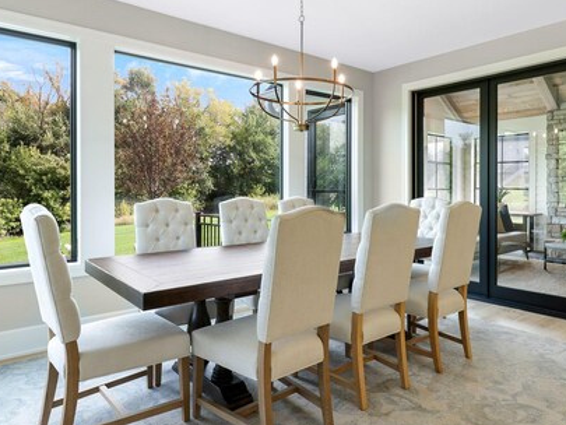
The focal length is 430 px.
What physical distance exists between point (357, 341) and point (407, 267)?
1.65ft

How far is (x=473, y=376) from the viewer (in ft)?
8.56

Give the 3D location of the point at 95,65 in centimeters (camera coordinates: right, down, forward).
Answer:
(-145, -116, 338)

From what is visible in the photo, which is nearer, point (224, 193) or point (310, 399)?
point (310, 399)

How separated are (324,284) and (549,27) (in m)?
3.42

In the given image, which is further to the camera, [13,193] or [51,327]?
[13,193]

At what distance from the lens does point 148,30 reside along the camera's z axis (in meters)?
3.63

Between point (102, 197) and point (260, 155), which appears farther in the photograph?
point (260, 155)

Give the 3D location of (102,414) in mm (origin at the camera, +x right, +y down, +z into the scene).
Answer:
(-917, 1030, 2356)

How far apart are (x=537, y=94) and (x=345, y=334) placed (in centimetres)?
316

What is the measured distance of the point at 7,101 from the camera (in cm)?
322

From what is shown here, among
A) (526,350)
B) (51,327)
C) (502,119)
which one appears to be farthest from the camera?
(502,119)

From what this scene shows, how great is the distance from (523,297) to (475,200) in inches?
41.7

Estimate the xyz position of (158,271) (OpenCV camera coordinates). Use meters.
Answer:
(-0.63, 0.30, 2.27)

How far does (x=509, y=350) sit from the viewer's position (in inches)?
119

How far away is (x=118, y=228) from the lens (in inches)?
150

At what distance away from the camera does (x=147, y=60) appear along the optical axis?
3.87 metres

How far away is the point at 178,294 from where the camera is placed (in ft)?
6.21

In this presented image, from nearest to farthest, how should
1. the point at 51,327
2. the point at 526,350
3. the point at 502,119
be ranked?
1. the point at 51,327
2. the point at 526,350
3. the point at 502,119

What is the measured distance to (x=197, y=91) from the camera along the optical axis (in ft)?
14.6

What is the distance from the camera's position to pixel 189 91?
4416 mm

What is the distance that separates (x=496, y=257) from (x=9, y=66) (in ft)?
15.1

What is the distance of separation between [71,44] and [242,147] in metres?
1.87
